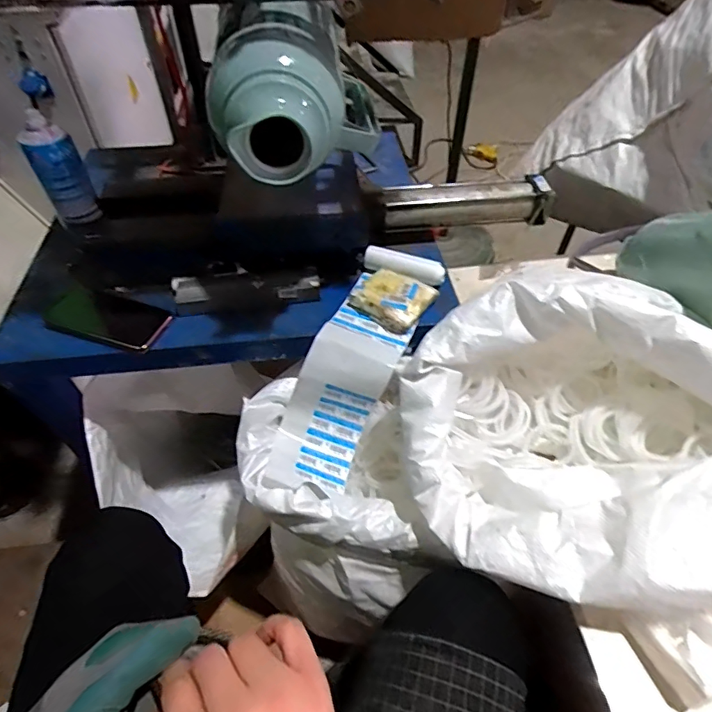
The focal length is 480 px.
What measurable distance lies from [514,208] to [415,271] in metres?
0.206

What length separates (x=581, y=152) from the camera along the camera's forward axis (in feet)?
3.348

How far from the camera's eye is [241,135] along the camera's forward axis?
466mm

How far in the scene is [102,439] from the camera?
2.535ft

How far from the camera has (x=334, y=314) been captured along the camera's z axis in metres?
0.686

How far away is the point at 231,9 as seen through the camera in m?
0.610

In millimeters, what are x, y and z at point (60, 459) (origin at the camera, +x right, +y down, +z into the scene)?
(-745, 262, 1219)

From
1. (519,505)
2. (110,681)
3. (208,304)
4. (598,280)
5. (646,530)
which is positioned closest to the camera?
(110,681)

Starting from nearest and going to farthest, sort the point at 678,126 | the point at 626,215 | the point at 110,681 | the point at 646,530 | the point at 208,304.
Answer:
the point at 110,681, the point at 646,530, the point at 208,304, the point at 678,126, the point at 626,215

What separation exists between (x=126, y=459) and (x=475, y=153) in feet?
7.028

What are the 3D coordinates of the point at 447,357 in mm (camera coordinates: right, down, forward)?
(104, 2, 549)

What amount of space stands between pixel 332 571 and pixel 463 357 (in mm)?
336

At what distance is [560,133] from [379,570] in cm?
101.9

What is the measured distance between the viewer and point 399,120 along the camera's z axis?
2223 mm

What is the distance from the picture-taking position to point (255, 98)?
479mm

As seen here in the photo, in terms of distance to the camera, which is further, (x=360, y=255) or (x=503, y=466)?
(x=360, y=255)

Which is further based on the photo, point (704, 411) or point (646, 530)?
point (704, 411)

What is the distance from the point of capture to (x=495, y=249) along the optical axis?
175.9 cm

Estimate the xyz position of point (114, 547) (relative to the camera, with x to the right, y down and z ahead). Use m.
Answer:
(-0.276, 0.219, 0.554)

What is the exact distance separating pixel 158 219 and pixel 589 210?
3.165ft

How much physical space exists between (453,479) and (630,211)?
888 millimetres

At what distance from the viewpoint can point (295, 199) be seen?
0.703 metres

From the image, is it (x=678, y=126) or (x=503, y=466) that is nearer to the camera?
(x=503, y=466)
